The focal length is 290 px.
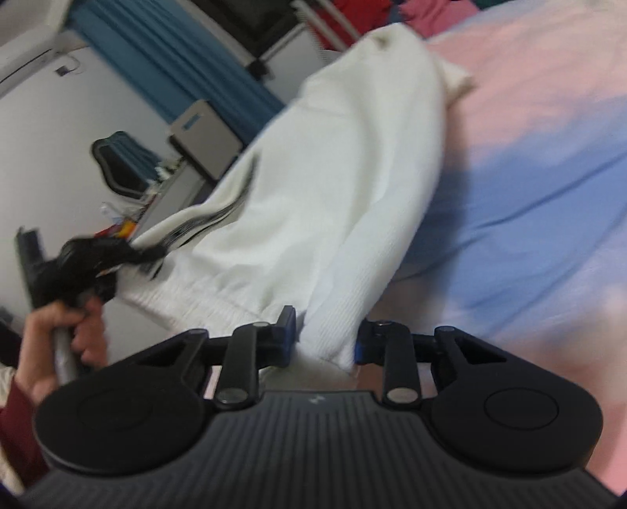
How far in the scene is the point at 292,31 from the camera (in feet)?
4.55

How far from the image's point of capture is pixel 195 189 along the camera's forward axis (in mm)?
1496

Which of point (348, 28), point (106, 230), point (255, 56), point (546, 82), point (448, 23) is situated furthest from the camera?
point (255, 56)

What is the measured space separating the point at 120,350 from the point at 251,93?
1779mm

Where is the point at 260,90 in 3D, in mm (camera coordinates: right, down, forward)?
(-378, -994, 1644)

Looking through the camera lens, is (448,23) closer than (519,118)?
No

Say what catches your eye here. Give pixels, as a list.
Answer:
- bed sheet (528,176)

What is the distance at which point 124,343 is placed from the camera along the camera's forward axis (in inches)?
55.56

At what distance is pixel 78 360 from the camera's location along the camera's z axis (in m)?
0.20

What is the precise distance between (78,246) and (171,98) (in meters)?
2.05

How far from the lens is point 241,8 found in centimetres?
136.1

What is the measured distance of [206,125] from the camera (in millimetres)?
1342

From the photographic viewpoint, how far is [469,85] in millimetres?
272

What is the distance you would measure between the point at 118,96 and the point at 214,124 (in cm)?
109.4

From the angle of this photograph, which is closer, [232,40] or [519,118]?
[519,118]

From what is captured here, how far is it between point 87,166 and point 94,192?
0.628 ft

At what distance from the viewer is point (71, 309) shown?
21.3 cm

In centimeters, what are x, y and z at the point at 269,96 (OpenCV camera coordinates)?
(-32.6, -97.2, 169.2)
